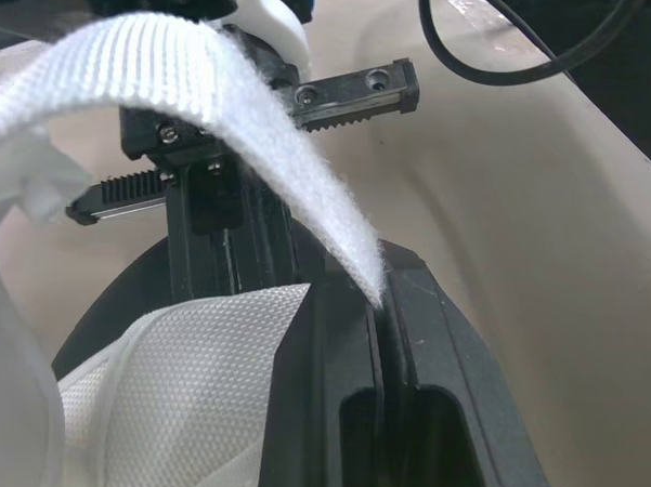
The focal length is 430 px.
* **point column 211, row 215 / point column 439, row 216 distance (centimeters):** 9.8
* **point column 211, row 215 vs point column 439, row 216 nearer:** point column 211, row 215
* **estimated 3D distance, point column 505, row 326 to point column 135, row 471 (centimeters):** 11.9
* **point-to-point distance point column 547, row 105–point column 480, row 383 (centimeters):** 20.5
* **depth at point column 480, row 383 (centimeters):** 5.8
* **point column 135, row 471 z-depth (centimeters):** 8.6
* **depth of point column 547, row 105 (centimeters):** 21.6
